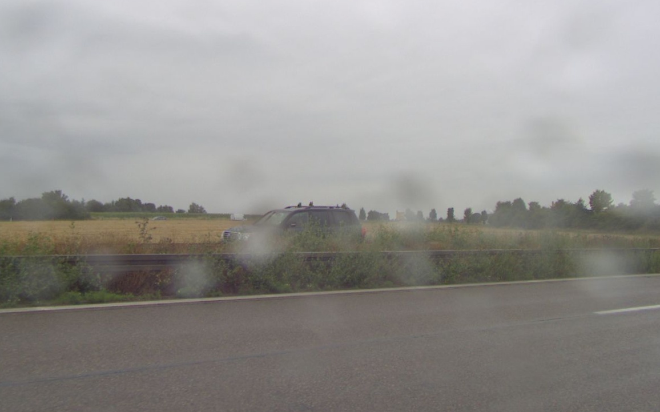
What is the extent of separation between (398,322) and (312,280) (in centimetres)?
416

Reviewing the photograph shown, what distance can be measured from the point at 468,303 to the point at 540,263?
24.3 ft

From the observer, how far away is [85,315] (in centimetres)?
731

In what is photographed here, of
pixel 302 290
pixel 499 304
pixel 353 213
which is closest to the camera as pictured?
pixel 499 304

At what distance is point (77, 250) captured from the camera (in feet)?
32.3

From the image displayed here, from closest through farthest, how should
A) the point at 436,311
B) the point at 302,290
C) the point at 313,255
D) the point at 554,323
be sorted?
the point at 554,323 → the point at 436,311 → the point at 302,290 → the point at 313,255

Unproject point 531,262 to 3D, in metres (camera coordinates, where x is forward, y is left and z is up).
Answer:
(16.46, -5.47, -1.52)

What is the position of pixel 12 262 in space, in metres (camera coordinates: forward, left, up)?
(8.44, 5.10, -0.87)

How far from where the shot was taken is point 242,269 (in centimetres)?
1093

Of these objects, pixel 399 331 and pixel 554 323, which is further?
pixel 554 323

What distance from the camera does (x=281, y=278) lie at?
37.4 ft

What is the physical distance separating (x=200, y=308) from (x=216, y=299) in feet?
4.76

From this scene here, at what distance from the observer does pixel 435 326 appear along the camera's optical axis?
7720 mm

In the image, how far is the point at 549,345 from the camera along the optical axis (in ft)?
23.6

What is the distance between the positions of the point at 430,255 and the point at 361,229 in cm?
184

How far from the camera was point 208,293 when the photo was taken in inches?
394

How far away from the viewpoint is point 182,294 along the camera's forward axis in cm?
986

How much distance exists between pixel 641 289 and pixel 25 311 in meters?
12.8

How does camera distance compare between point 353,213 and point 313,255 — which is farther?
point 353,213

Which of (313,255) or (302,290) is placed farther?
(313,255)

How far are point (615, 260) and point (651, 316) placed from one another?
10019 mm

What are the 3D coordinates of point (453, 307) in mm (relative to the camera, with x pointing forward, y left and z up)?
(9529, -1981, -1605)

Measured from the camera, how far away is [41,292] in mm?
8783
